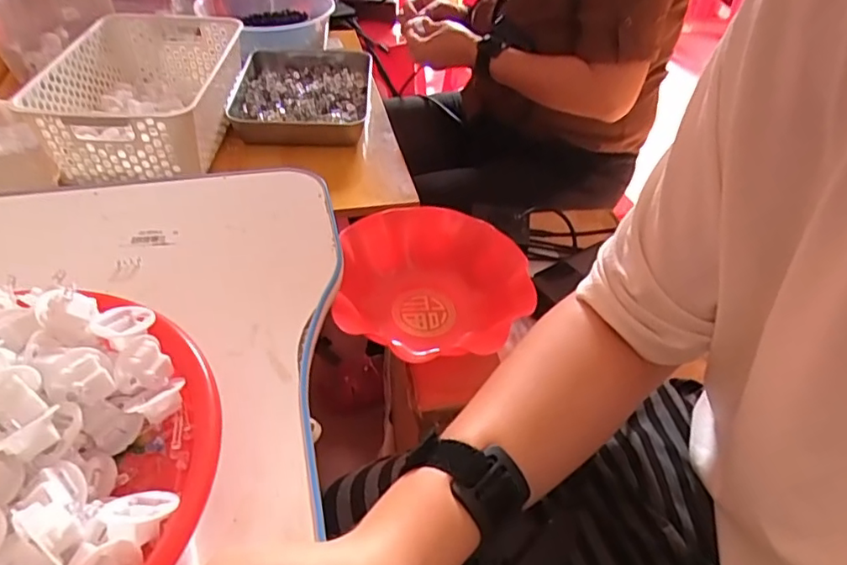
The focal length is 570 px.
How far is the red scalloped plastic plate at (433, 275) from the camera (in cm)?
65.6
